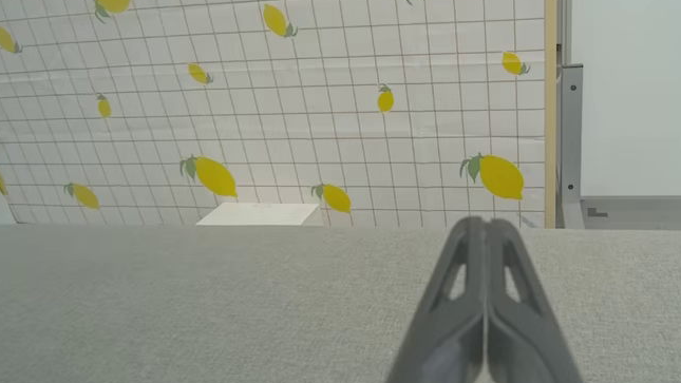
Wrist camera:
line length the surface at 598,88 to the surface at 533,79: 0.194 metres.
the surface at 318,63 depth: 0.951 metres.
the surface at 533,79 depth (from camera): 0.814 metres.
depth of the surface at 676,200: 0.945 metres.
the surface at 336,249 camera depth: 0.465 metres.
measured distance the surface at 322,341 to the surface at 676,200: 0.917 metres.
measured depth of the surface at 640,369: 0.263 metres.
